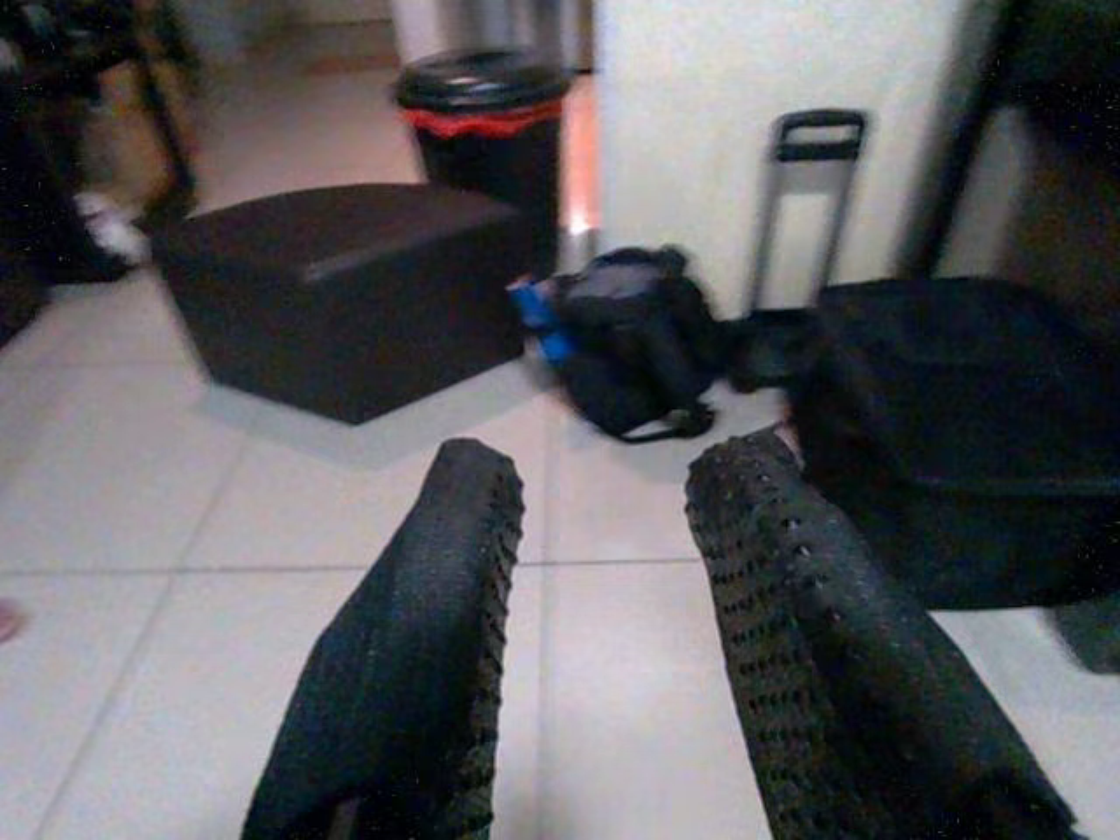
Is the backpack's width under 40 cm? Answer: Yes.
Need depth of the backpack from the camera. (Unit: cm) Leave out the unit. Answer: 106.2
